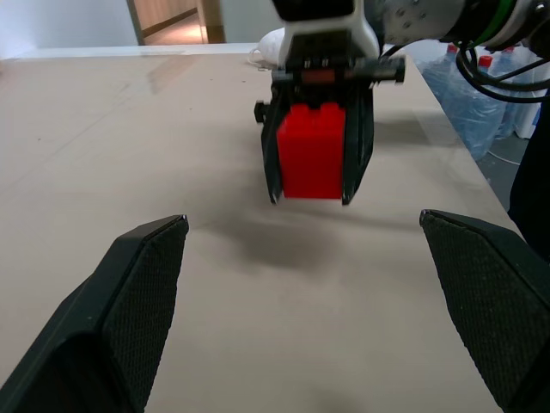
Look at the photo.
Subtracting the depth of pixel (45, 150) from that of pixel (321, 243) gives -5 in.
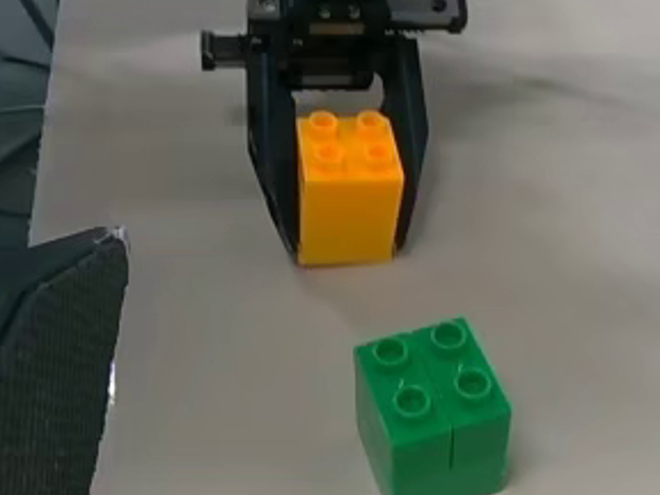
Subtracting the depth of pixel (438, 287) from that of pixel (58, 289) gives -8 in.
